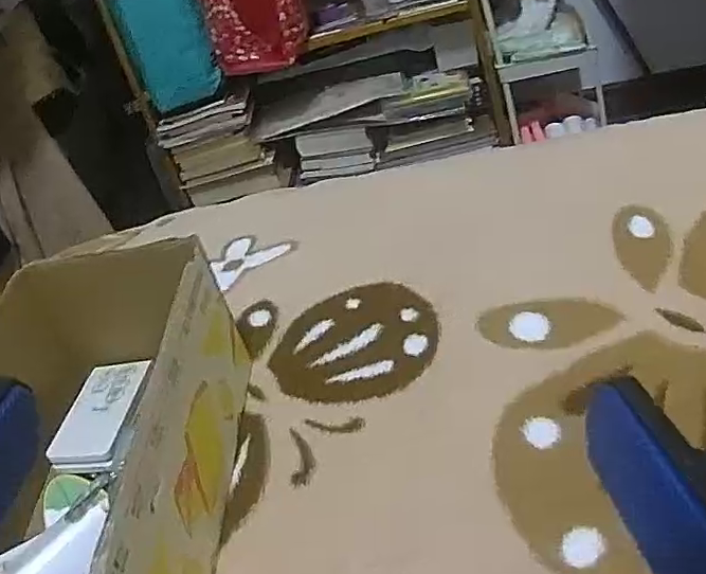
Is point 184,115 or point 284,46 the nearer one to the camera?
point 284,46

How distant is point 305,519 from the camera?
1.135ft

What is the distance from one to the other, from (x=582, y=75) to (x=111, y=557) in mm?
1386

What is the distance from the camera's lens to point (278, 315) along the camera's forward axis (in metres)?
0.495

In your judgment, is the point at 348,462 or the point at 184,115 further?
the point at 184,115

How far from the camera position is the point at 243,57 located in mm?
1122

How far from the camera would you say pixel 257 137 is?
4.166 feet

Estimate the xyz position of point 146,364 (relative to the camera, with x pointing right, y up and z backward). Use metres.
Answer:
(-0.148, -0.059, -0.455)

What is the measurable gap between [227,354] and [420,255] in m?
0.176

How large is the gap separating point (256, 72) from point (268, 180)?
0.818 feet

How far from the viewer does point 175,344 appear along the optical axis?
13.15 inches

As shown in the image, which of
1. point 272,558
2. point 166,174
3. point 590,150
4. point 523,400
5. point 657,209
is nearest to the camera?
point 272,558

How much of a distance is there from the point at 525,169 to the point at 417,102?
2.358 ft

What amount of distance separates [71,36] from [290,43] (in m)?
0.526

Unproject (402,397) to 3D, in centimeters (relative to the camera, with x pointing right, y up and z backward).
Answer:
(3.1, -6.9, -40.0)

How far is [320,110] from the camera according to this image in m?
1.261

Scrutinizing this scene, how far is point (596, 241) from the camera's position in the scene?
45.7cm

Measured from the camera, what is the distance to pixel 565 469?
0.324 meters

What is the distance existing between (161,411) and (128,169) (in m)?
1.141

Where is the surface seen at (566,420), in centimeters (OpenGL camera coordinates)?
(11.9, -7.7, -34.9)

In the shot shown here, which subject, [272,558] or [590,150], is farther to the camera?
[590,150]

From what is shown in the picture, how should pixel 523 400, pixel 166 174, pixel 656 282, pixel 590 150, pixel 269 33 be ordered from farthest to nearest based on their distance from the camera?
1. pixel 166 174
2. pixel 269 33
3. pixel 590 150
4. pixel 656 282
5. pixel 523 400

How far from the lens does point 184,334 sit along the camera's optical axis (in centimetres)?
35.0
